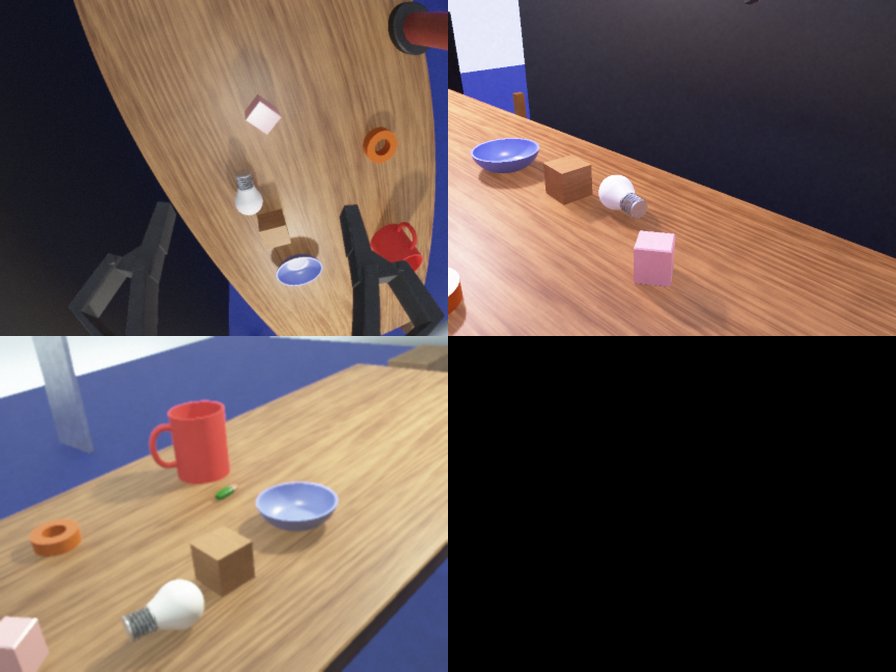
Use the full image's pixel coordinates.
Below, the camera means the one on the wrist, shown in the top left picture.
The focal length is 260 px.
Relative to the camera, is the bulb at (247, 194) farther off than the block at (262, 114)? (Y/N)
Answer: Y
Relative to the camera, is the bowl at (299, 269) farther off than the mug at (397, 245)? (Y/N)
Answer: Y
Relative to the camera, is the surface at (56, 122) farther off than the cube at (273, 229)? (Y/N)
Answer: Y
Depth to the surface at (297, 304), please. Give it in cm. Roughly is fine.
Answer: 63cm
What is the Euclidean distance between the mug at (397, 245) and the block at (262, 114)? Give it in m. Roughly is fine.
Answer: 0.39m
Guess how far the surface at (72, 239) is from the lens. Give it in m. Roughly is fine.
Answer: 0.60m
